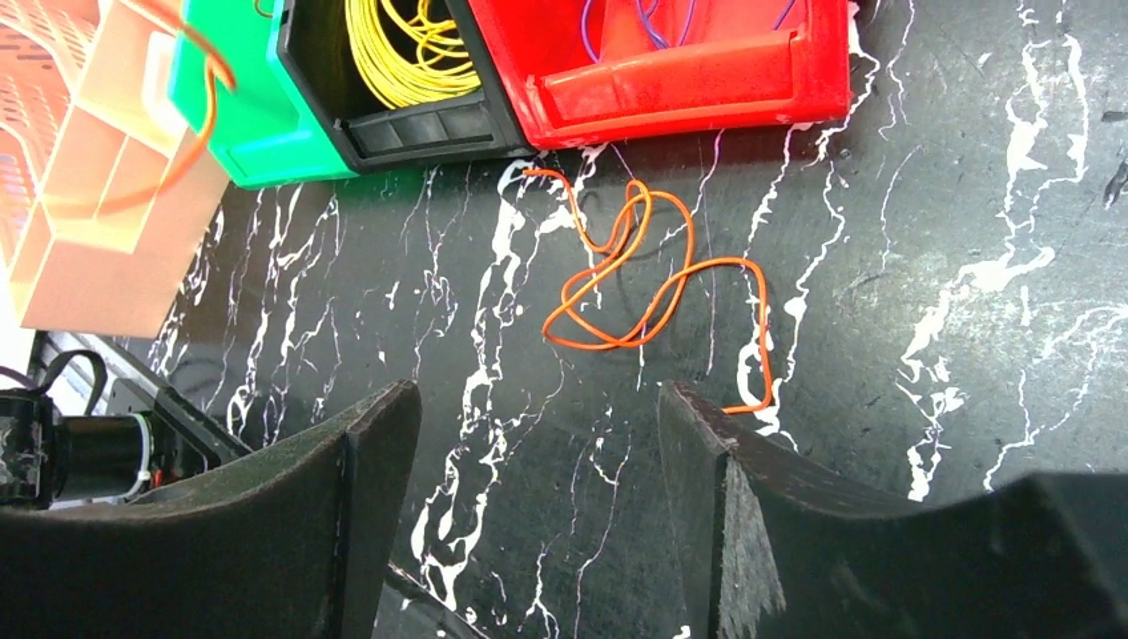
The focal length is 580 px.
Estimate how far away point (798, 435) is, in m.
0.195
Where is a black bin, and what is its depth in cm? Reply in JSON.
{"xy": [456, 129], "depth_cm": 25.8}
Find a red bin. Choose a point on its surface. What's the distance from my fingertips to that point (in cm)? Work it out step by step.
Where the fingertips would meet: at (534, 394), depth ≈ 14.9 cm
Red bin: at (753, 73), depth ≈ 17.9 cm
Forward = object depth - fingertip depth = 17.9 - 14.9 = 3.0 cm
Right of the fingertips ≈ 6.7 cm
Down from the fingertips ≈ -9.6 cm
Distance = sqrt(forward^2 + right^2 + down^2) = sqrt(3.0^2 + 6.7^2 + (-9.6)^2) = 12.1 cm
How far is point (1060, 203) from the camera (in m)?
0.163
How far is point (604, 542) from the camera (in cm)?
23.1
